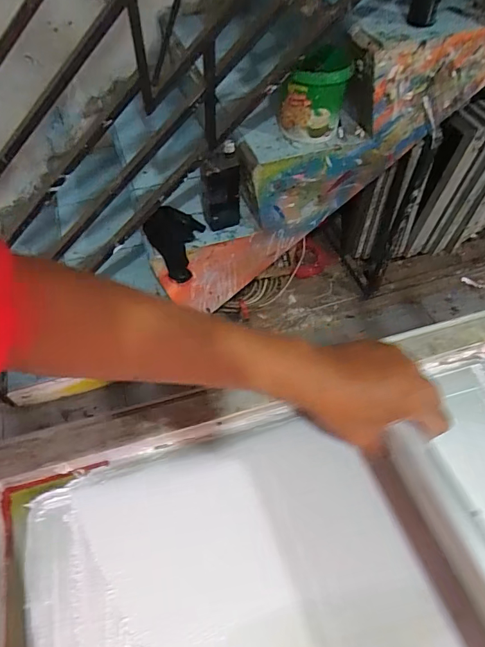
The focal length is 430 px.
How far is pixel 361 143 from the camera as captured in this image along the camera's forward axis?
3.457 ft

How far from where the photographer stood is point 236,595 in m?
0.360

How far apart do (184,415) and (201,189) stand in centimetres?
79.1

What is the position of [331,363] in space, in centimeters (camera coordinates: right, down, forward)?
(6.7, 3.0, 32.1)

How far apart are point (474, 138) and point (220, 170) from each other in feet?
2.681

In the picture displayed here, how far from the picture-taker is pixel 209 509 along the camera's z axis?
15.65 inches

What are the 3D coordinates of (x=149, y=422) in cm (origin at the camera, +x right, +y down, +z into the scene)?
(-9.1, 9.7, 41.9)

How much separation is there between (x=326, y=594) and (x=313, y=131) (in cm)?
93.7

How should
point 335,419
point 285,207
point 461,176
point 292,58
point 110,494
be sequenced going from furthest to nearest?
point 461,176, point 285,207, point 292,58, point 110,494, point 335,419

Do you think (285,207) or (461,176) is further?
(461,176)

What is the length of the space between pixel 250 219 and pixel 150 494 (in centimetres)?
88.4

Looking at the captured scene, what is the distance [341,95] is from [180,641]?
997mm

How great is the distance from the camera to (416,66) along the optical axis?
92.5cm

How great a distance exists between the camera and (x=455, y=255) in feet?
5.404

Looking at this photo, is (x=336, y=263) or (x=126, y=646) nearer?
(x=126, y=646)

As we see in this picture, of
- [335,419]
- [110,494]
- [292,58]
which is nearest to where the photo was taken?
[335,419]

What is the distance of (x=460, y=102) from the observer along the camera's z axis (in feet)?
3.398

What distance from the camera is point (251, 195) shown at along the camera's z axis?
1116 mm

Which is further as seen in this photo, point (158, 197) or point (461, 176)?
point (461, 176)

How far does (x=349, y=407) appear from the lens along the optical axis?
1.069ft

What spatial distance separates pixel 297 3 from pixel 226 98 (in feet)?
0.881

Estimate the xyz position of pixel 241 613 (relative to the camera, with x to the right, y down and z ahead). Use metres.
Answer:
(-0.001, 0.241, 0.352)

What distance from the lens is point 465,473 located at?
0.424 m
